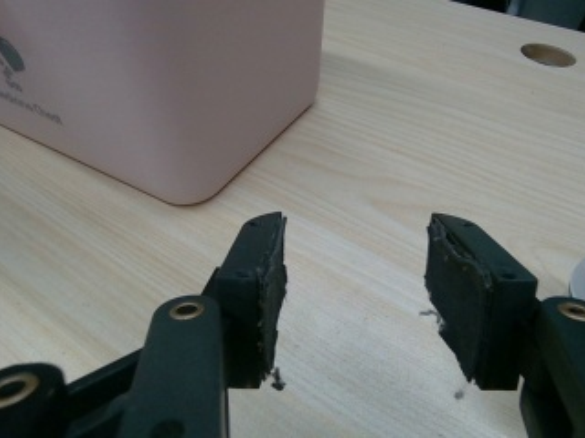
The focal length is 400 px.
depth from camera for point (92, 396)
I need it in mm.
About 64 mm from the camera.

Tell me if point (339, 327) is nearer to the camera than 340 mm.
yep

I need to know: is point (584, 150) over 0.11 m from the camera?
yep

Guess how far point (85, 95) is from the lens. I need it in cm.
18.5 cm, roughly.

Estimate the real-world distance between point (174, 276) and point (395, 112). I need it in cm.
Roughly 19.2 cm in a straight line.

